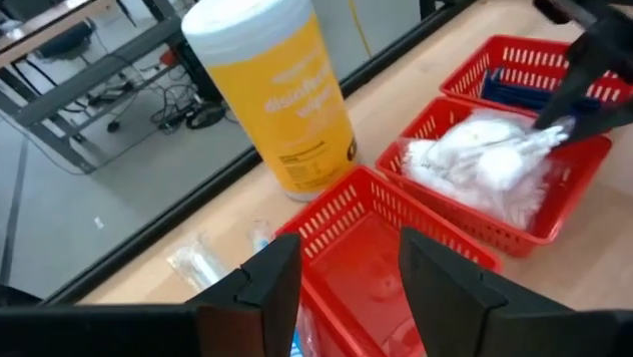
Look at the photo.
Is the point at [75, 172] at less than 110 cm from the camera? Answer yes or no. No
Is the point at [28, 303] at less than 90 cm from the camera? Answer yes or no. Yes
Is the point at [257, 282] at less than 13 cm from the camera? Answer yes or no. Yes
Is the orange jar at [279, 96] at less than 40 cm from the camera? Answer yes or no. Yes
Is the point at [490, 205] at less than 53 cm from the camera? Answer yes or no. Yes
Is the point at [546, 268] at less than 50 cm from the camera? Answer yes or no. Yes
